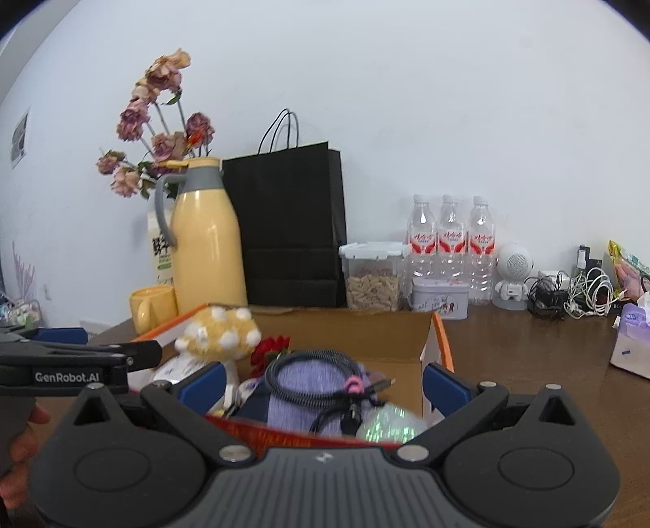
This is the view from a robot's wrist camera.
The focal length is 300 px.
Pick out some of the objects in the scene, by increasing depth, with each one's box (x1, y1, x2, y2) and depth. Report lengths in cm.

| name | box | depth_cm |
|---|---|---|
| black coiled cable | [265, 349, 361, 409] | 28.5 |
| yellow mushroom plush toy | [175, 307, 262, 411] | 28.5 |
| red artificial flower | [250, 336, 290, 377] | 33.3 |
| cardboard box | [136, 305, 453, 424] | 37.5 |
| yellow mug | [129, 285, 178, 335] | 47.7 |
| yellow thermos jug | [155, 157, 247, 313] | 48.2 |
| clear plastic food container | [339, 242, 409, 311] | 53.6 |
| plastic water bottle | [468, 196, 495, 305] | 54.2 |
| plastic water bottle | [437, 195, 466, 281] | 56.2 |
| black paper bag | [223, 143, 347, 307] | 56.9 |
| plastic water bottle | [407, 195, 437, 282] | 58.1 |

